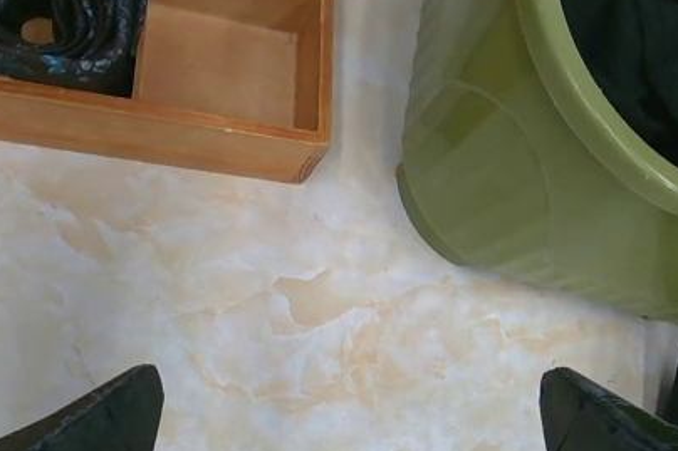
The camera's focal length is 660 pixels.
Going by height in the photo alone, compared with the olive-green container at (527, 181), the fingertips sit lower.
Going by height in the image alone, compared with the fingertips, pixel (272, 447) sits lower.
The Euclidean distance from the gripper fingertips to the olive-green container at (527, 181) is 5.8 inches.
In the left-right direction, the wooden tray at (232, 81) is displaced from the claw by 2.5 inches left.
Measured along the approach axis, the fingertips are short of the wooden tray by 9.0 inches.
